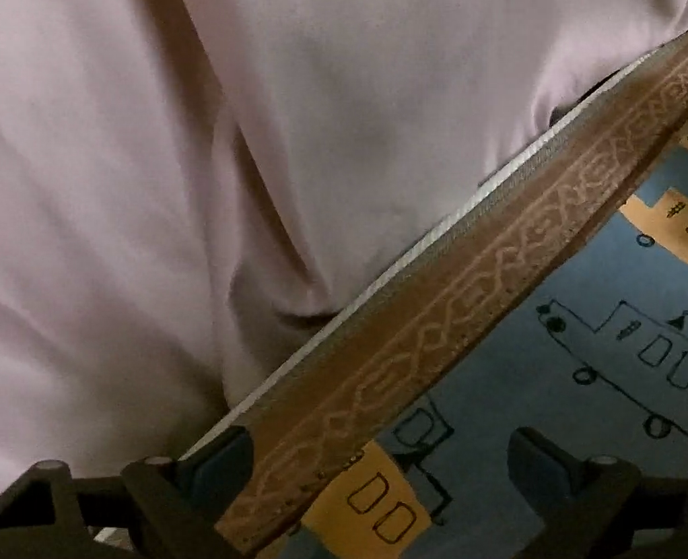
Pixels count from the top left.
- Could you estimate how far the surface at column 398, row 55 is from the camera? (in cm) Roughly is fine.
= 17
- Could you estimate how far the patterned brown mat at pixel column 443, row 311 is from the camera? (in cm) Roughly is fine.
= 19
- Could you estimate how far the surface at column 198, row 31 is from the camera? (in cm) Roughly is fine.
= 12
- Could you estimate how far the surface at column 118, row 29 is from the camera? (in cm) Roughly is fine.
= 12
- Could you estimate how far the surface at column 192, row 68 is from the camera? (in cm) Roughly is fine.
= 13
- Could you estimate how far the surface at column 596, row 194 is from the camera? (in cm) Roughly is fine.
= 21
